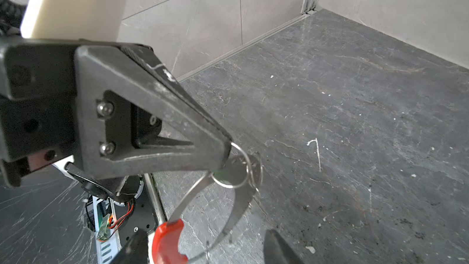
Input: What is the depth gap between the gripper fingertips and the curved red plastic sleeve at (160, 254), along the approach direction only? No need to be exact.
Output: 1 centimetre.
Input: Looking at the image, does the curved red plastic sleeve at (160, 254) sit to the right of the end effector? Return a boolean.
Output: False
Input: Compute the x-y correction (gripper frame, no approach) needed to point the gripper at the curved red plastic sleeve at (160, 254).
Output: It's 0.025 m left and 0.027 m down in the gripper's frame.
